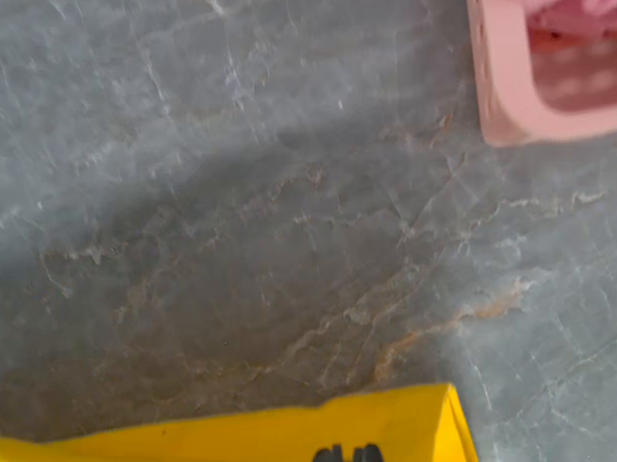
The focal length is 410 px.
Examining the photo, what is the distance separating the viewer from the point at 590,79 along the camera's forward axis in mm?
177

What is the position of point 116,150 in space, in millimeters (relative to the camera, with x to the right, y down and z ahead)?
(-100, -40, 228)

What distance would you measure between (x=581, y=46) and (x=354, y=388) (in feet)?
0.612

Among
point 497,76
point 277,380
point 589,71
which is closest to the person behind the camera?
point 497,76

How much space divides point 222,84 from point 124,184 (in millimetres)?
72

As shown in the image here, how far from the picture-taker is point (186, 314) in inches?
8.86

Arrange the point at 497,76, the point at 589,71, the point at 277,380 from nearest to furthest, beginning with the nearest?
the point at 497,76 → the point at 589,71 → the point at 277,380

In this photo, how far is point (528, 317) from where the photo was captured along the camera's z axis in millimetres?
192

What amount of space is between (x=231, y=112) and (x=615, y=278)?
0.669 ft

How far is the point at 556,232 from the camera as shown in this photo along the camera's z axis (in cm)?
18.8

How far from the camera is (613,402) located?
0.613 feet

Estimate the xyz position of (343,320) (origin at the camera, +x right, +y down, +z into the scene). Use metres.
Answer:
(0.019, 0.043, 0.210)

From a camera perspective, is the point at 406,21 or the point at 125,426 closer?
the point at 406,21

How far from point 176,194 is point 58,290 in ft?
0.276

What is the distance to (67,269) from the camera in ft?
0.776

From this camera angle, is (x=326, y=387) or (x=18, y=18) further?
(x=18, y=18)

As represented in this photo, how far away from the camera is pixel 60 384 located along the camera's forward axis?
0.241 meters

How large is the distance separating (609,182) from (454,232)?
75 mm

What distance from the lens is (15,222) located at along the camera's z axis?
24.1 cm

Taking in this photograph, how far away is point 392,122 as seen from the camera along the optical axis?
0.658 feet

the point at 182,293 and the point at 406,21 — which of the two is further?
the point at 182,293

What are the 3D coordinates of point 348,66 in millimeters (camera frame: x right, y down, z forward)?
(21, -76, 203)

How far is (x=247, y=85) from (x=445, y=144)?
103 mm
